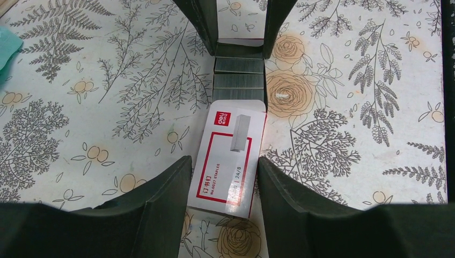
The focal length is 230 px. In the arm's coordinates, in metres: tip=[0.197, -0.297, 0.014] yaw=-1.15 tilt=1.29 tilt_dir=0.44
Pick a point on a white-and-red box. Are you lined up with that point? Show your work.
White-and-red box: at (221, 186)
Where the gripper would land, going straight down: (225, 160)
Gap right in the image ≈ -0.001 m
Gap up in the image ≈ -0.018 m
Image right, in the arm's axes = (cos(yaw), sin(yaw)) = (cos(-1.15), sin(-1.15)) = (0.408, -0.913)
Image up, in the arm's axes = (-sin(yaw), cos(yaw)) = (0.913, 0.408)
Move = gap right · image right + gap up · image up = -0.001 · (0.408, -0.913) + (-0.018) · (0.913, 0.408) = (-0.017, -0.006) m
Goal = tip + move = (0.197, -0.297) + (-0.017, -0.006) = (0.180, -0.303) m
Length of the move = √((-0.017)² + (-0.006)²) = 0.018 m
Lined up (within 0.02 m)? 0.018 < 0.02, so yes
